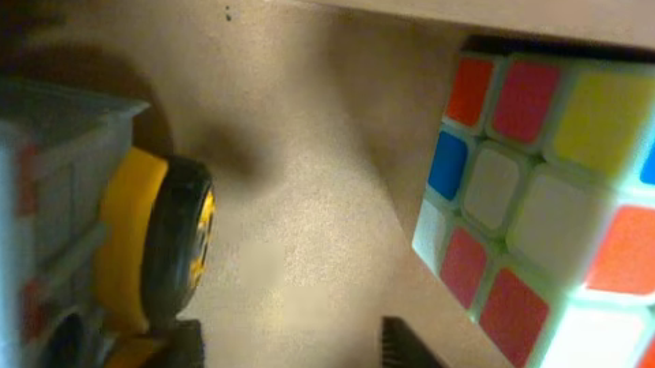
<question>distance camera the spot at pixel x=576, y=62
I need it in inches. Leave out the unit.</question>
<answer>3.6</answer>
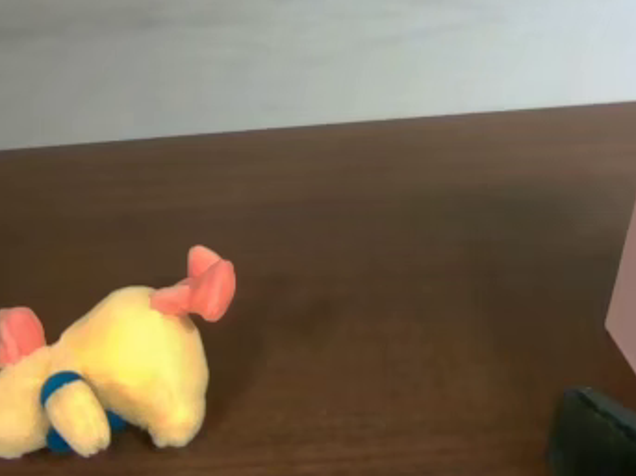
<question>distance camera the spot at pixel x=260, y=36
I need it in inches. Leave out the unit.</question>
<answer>22.3</answer>
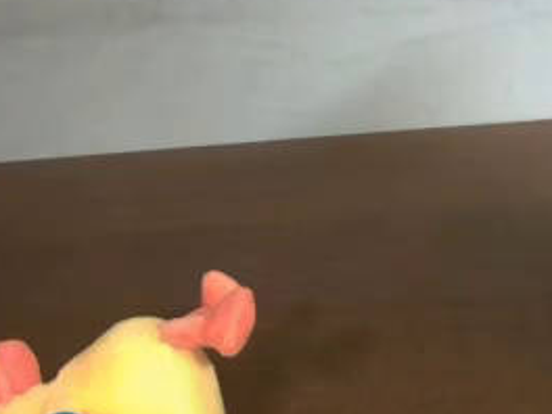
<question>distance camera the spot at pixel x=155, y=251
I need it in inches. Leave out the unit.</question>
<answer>18.9</answer>
